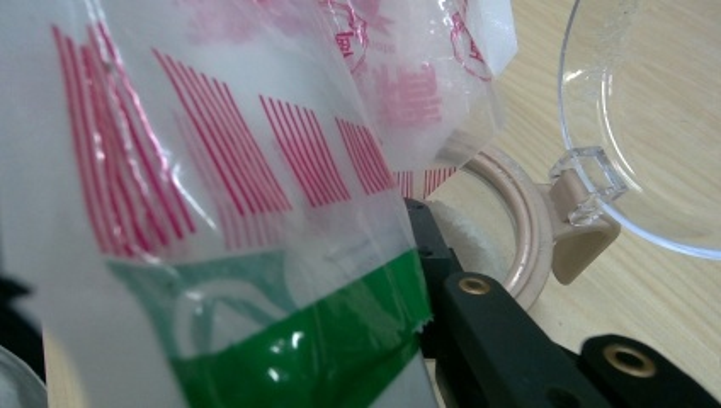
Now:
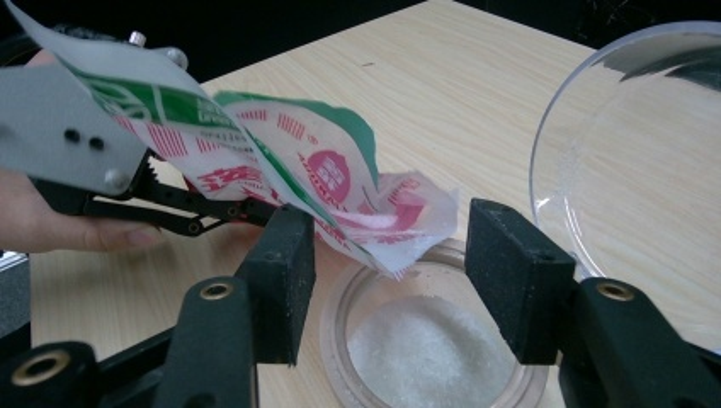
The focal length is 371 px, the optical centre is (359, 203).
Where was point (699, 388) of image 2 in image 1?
on the gripper
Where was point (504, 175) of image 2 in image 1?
[532, 83]
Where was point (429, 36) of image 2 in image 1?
out of view
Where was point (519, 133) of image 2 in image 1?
[557, 35]
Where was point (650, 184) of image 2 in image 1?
[703, 100]
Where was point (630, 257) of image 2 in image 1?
[660, 179]
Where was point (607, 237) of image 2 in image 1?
[639, 156]
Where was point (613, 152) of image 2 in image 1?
[665, 61]
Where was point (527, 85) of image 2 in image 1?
out of view
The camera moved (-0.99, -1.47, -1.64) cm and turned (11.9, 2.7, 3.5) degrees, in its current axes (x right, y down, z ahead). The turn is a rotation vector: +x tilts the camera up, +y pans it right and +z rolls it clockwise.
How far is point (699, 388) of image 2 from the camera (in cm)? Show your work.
Same point in image 1: it moves with the camera, so can't triangulate
Depth ≈ 4.7 cm
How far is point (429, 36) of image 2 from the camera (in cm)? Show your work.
Same point in image 1: out of view, so can't triangulate
Depth ≈ 49.5 cm
